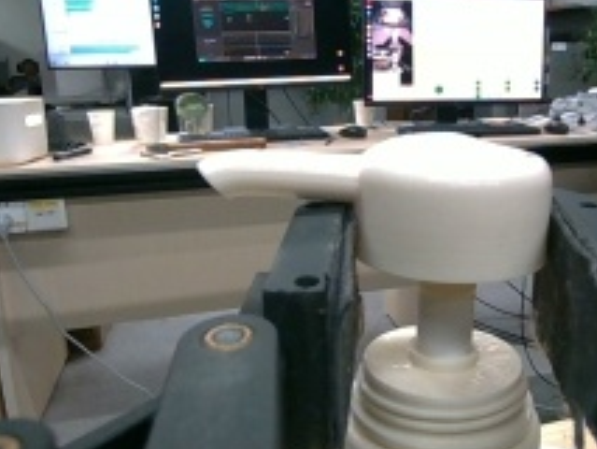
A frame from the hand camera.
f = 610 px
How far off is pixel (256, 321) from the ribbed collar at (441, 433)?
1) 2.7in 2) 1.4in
2
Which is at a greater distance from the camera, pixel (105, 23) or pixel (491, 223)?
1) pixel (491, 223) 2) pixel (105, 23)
2
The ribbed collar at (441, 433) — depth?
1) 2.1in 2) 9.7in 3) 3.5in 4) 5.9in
3
